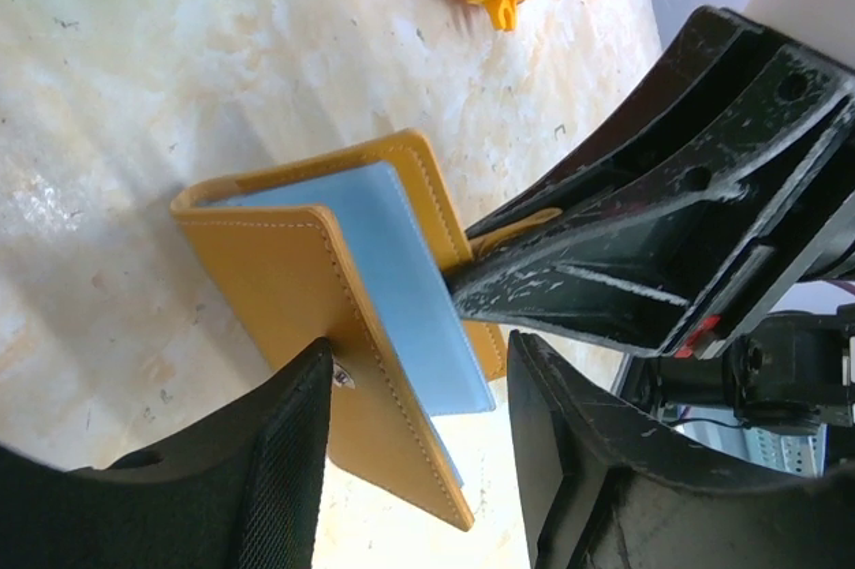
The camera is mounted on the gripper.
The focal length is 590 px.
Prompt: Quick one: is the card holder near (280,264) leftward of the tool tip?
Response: Yes

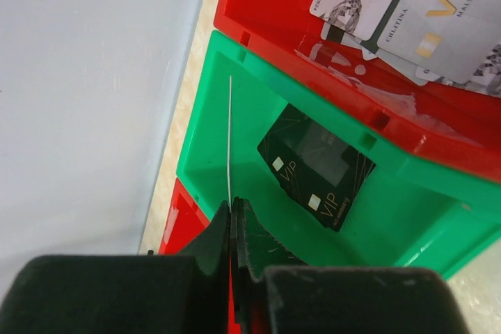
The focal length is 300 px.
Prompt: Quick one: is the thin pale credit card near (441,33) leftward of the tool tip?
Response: No

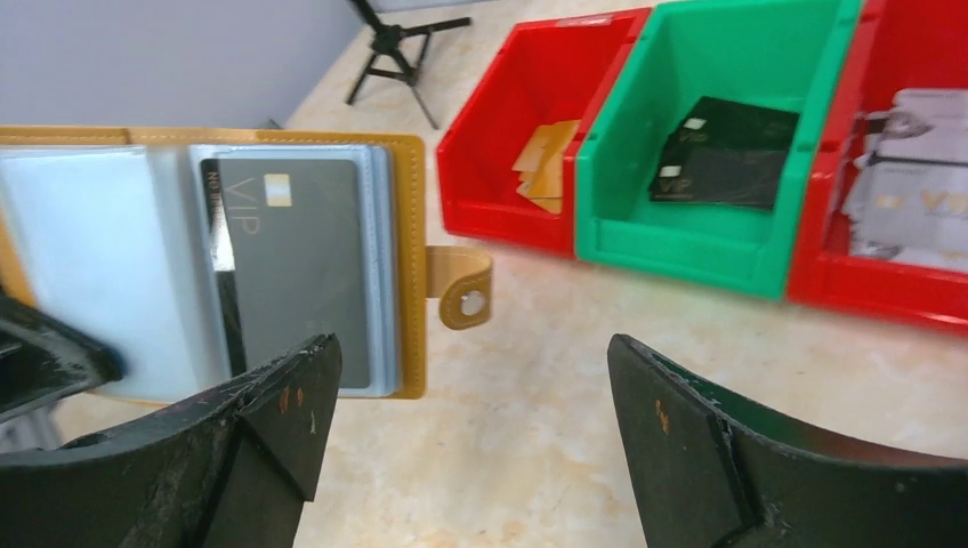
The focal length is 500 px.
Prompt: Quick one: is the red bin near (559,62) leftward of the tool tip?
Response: No

